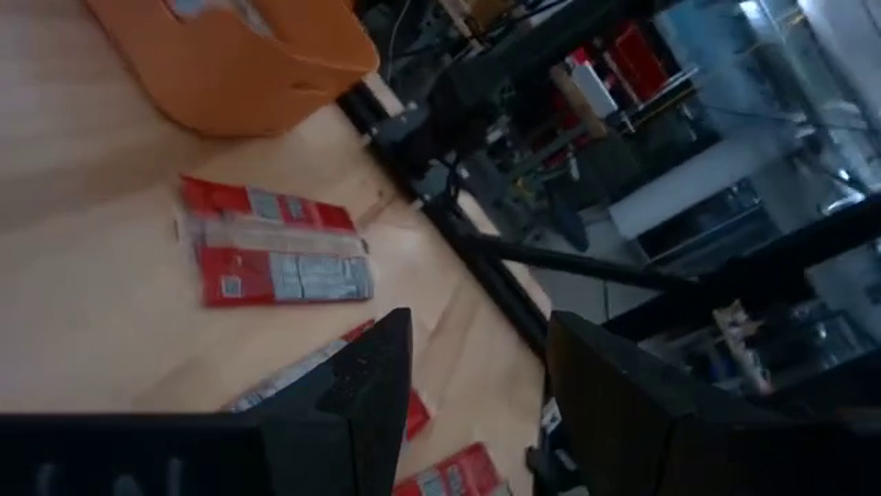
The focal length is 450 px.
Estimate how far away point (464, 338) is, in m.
0.531
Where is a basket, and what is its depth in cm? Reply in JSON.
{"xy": [249, 69], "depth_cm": 31.7}
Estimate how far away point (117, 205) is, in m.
0.286
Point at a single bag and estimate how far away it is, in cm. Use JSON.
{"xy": [273, 255], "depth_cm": 35.0}
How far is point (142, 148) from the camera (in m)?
0.322
